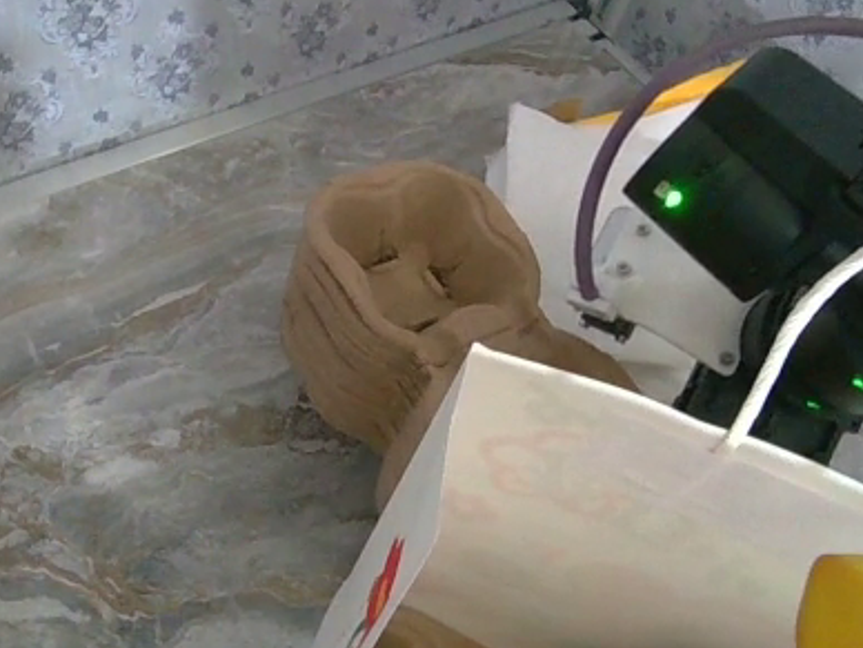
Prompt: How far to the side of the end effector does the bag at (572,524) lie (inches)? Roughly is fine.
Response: right by 3 in

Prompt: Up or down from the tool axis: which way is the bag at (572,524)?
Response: down

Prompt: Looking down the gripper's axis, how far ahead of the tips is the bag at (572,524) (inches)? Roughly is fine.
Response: about 6 in

